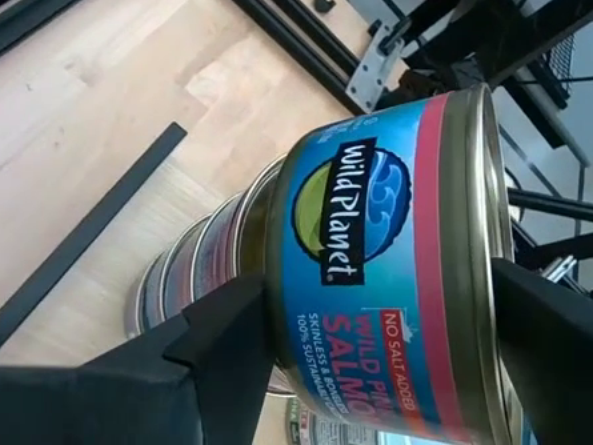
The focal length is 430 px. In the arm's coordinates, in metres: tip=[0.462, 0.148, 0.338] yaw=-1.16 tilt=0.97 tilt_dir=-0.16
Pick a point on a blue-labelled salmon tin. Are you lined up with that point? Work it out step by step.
Blue-labelled salmon tin: at (367, 244)
Going straight down, the gripper lands at: (383, 285)
Gap right in the image ≈ -0.018 m
Gap up in the image ≈ 0.004 m
Image right, in the arm's axes = (cos(yaw), sin(yaw)) = (cos(-1.16), sin(-1.16)) = (0.399, -0.917)
Image up, in the arm's axes = (-sin(yaw), cos(yaw)) = (0.917, 0.399)
Move = gap right · image right + gap up · image up = -0.018 · (0.399, -0.917) + 0.004 · (0.917, 0.399) = (-0.004, 0.018) m
Target = tip + move = (0.462, 0.148) + (-0.004, 0.018) = (0.458, 0.166) m
Distance to move = √((-0.004)² + 0.018²) = 0.018 m
Lined up (within 0.02 m)? 0.018 < 0.02, so yes
